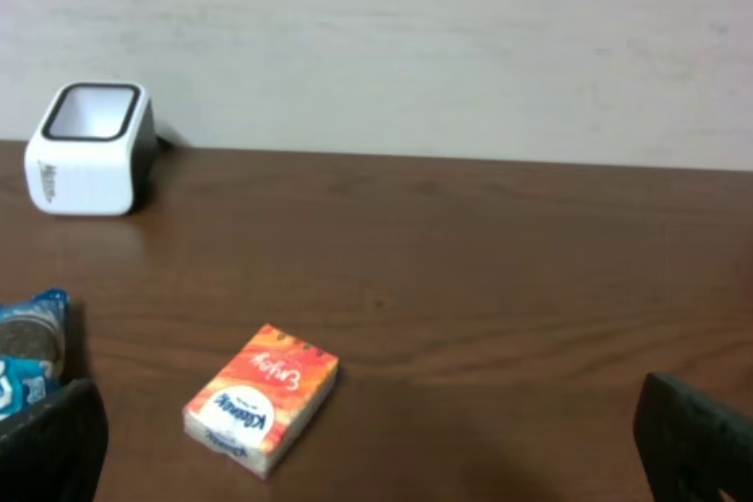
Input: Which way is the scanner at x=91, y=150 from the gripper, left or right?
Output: Left for the scanner at x=91, y=150.
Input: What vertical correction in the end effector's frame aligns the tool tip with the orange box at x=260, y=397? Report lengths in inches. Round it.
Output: Go 5in down.
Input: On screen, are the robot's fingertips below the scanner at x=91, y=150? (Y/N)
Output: Y.
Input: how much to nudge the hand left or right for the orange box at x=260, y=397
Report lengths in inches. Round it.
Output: It comes to 2in to the left.
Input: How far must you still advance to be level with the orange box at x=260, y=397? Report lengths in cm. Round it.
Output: About 14cm, forward only.
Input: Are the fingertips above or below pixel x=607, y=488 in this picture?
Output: The fingertips appear above pixel x=607, y=488 in the picture.
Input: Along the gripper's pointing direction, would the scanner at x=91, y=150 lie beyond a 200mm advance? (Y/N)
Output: Y.
